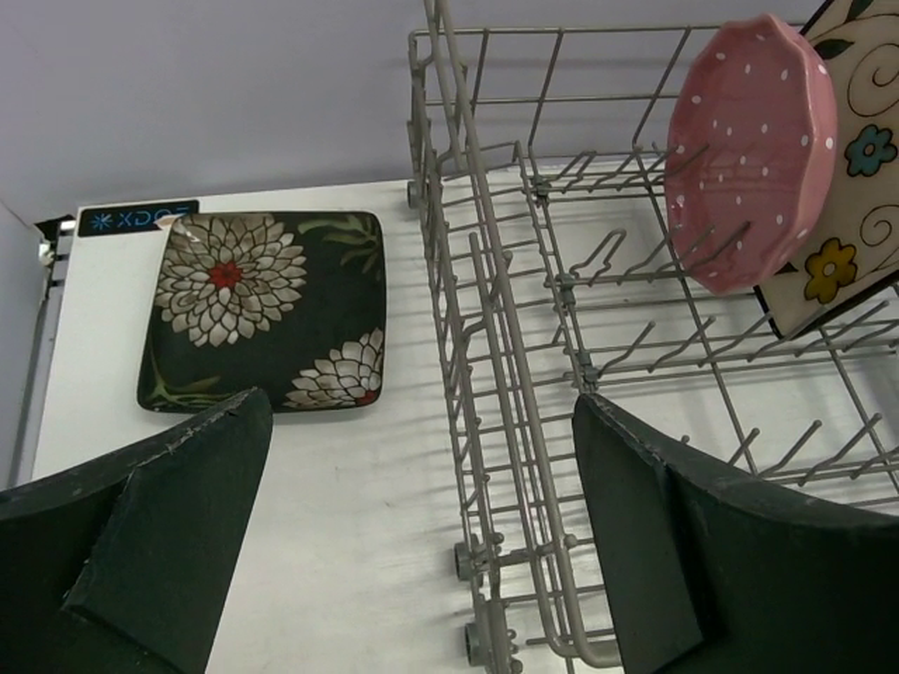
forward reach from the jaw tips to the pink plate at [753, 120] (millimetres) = 289
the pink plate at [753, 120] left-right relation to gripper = right
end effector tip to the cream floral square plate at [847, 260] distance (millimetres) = 395
